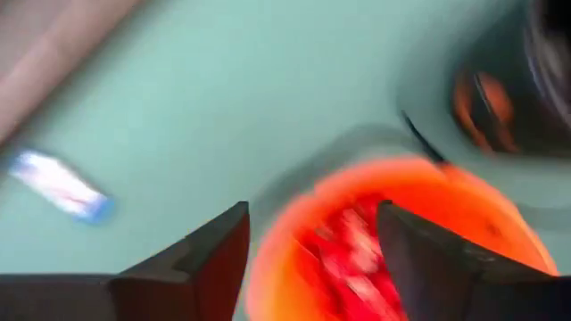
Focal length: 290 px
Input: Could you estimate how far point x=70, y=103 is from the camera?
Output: Roughly 31.0 cm from the viewpoint.
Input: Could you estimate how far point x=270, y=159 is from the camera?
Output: Roughly 30.6 cm from the viewpoint.
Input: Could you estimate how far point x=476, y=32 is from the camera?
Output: Roughly 30.6 cm from the viewpoint.
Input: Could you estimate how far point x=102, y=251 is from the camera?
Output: Roughly 30.6 cm from the viewpoint.
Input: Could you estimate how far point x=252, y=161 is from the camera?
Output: Roughly 30.6 cm from the viewpoint.
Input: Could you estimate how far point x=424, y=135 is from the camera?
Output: Roughly 30.2 cm from the viewpoint.
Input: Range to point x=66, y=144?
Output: 31.2 cm from the camera.
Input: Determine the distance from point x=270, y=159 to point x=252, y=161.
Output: 2.0 cm
